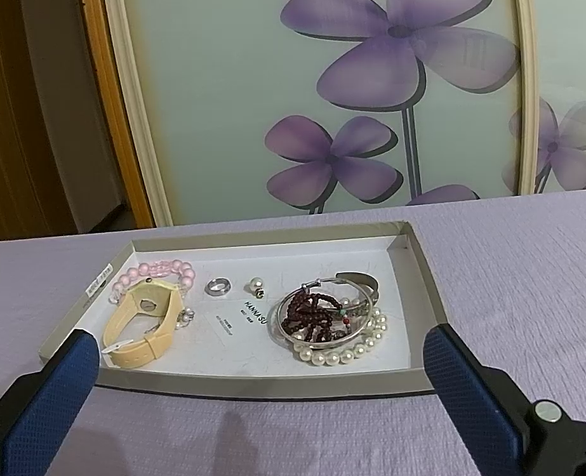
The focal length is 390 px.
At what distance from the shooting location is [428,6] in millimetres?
617

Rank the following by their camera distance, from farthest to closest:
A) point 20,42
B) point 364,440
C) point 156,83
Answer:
point 20,42 → point 156,83 → point 364,440

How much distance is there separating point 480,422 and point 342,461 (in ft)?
0.473

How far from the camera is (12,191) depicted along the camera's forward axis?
1385 millimetres

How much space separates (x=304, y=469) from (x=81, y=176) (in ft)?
7.561

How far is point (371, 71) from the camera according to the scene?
68.9 cm

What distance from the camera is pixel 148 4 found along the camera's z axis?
2.087 ft

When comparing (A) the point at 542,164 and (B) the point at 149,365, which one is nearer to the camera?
(B) the point at 149,365

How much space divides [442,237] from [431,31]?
1.578 feet

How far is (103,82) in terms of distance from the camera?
0.693m

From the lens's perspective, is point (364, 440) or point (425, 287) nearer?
point (364, 440)

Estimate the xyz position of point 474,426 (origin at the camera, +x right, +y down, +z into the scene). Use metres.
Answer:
(0.041, 0.043, 0.074)

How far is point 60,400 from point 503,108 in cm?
85.0

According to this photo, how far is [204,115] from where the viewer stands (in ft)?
2.455

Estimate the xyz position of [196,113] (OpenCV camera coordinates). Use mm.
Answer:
(-193, -252, 746)

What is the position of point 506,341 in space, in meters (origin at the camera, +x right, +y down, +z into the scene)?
(0.154, 0.075, 0.244)

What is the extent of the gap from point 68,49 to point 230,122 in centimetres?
190.2

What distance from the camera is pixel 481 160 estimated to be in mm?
756

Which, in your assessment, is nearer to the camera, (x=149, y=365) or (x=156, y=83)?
(x=149, y=365)

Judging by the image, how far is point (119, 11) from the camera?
2.069ft

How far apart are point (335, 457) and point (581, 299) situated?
0.237 metres

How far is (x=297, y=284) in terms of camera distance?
13.64 inches

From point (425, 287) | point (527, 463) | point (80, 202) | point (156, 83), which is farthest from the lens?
point (80, 202)
